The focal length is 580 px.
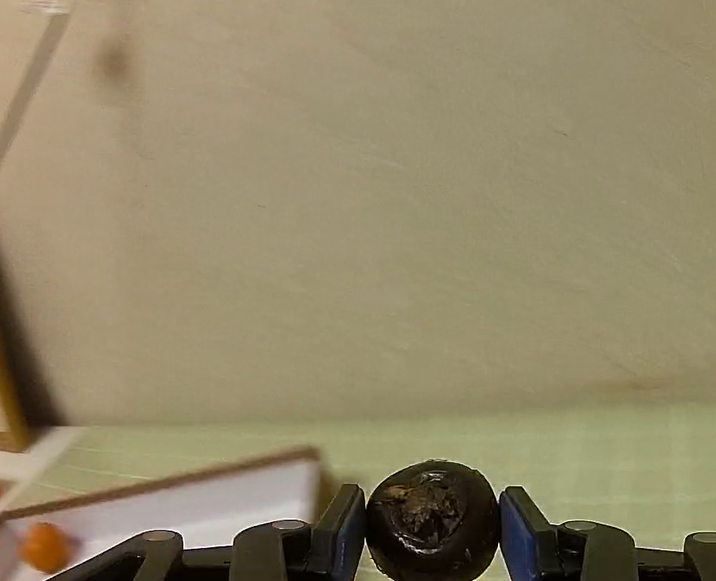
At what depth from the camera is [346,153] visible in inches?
18.27

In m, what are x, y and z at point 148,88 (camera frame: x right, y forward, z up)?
(-0.206, 0.525, 0.198)

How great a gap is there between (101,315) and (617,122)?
1.935 ft

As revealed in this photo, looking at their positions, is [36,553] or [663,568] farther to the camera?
[36,553]

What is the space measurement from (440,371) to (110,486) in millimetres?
348

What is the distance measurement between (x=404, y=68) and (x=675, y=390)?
1.051ft

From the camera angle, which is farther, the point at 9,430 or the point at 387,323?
the point at 9,430

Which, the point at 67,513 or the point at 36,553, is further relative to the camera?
the point at 67,513

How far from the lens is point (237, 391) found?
0.607 metres

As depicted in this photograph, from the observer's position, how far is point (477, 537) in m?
0.118

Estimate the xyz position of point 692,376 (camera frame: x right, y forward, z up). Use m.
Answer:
(0.254, 0.395, -0.062)

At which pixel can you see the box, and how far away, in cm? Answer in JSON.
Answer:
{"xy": [197, 484], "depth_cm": 42.2}

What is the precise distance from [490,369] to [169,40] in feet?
1.364

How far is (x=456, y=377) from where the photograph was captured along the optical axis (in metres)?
0.488

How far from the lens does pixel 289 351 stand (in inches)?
21.92

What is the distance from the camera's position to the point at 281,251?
0.522m

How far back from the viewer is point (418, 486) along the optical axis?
0.412ft

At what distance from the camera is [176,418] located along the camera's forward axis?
0.668m
